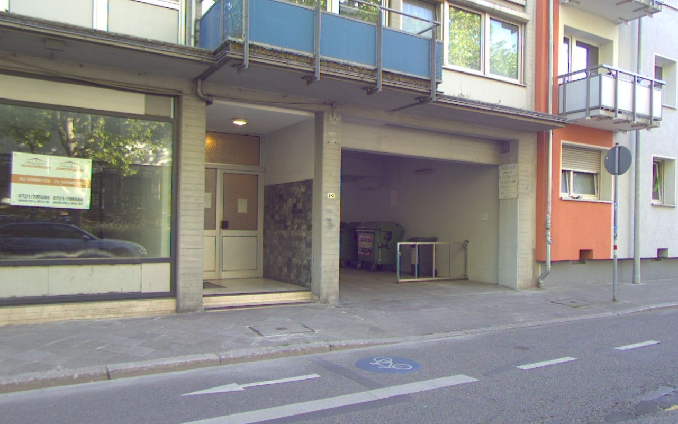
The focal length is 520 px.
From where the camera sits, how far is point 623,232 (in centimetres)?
1432

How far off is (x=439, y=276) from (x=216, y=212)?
587cm

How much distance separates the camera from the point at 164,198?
339 inches

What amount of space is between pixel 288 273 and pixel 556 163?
23.2 ft

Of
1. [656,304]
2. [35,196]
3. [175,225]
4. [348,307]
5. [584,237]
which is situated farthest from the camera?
[584,237]

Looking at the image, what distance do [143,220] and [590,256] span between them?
36.6 ft

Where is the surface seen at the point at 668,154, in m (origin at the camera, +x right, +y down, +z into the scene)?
(9.61, -1.60, 15.65)

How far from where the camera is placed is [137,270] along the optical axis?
783cm

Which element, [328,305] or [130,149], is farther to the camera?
[130,149]

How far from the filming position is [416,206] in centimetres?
1538

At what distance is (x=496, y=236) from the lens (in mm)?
12684

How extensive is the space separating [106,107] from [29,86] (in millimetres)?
1008

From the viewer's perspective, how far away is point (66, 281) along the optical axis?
7297mm

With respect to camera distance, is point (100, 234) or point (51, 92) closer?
point (51, 92)

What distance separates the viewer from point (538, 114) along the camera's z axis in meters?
11.2

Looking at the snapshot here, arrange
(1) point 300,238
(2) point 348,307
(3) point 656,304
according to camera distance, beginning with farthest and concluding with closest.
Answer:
(3) point 656,304 > (1) point 300,238 > (2) point 348,307

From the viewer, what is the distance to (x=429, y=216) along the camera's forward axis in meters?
14.9

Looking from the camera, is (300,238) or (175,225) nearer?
(175,225)

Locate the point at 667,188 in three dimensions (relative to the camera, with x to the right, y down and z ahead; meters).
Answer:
(9.63, -0.67, 15.69)

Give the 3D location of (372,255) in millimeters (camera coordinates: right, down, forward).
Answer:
(977, 1239, 15295)

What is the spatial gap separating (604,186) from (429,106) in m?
6.66

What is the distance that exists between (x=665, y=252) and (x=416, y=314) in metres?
11.0

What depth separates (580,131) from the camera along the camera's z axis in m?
13.3
